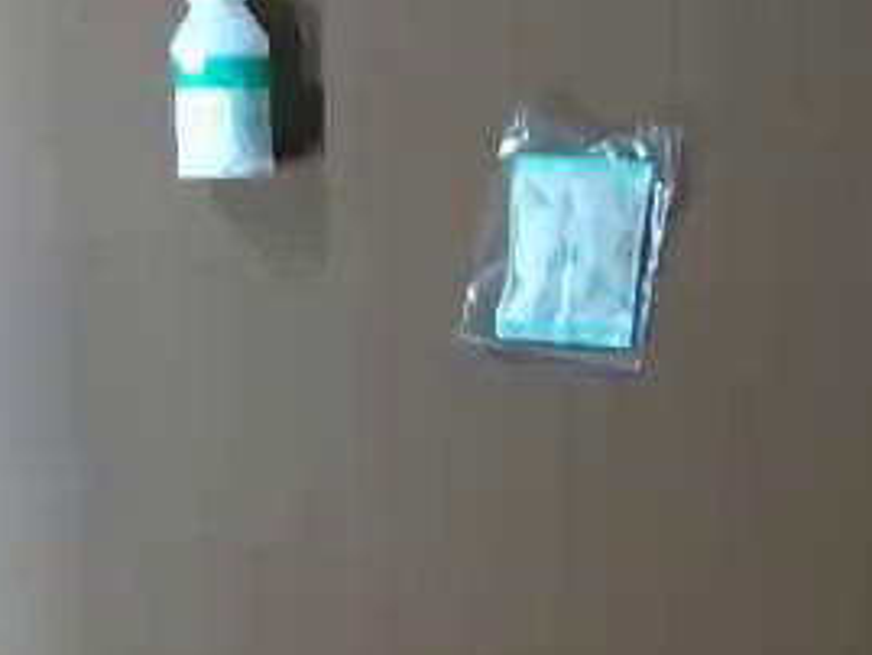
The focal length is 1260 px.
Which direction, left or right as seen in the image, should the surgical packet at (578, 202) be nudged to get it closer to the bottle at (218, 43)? left
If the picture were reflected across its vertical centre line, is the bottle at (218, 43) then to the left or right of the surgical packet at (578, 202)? right
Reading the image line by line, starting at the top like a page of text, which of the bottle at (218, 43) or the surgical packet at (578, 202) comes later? the surgical packet
